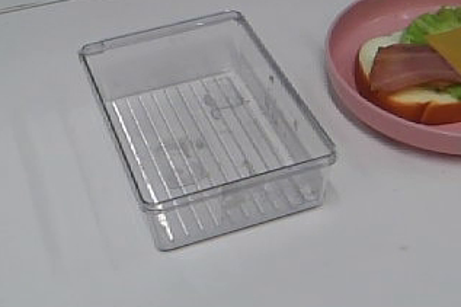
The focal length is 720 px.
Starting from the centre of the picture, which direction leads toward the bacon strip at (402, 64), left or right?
Right.
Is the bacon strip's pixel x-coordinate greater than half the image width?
Yes.
